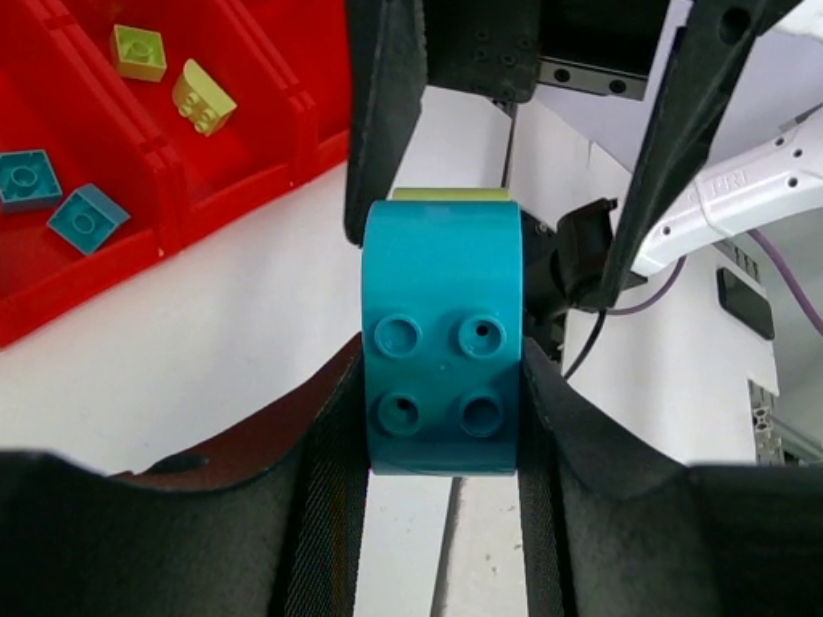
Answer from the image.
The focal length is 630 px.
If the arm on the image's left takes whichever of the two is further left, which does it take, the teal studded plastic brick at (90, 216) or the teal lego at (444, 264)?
the teal studded plastic brick
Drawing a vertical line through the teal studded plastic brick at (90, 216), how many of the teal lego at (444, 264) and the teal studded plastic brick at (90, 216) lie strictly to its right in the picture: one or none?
one
